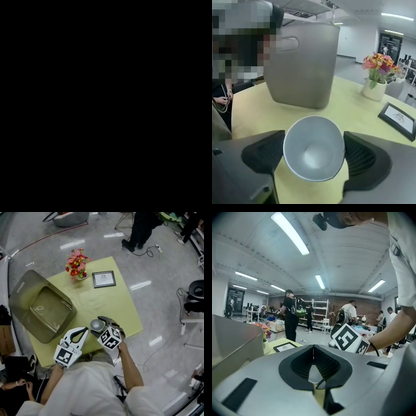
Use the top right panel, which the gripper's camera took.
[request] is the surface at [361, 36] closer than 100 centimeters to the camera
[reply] no
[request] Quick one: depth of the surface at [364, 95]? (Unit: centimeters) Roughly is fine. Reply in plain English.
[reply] The estimated depth of the surface at [364, 95] from the camera is 33 centimeters.
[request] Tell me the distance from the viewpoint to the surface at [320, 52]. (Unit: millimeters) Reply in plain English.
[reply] The camera is separated from the surface at [320, 52] by 136 millimeters.
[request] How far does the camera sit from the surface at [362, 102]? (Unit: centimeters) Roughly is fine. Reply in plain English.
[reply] The camera is separated from the surface at [362, 102] by 29 centimeters.
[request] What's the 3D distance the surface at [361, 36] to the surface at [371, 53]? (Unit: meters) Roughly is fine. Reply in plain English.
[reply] The surface at [371, 53] lies at a distance from the surface at [361, 36] of about 1.39 meters.
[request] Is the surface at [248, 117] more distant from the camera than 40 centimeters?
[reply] no
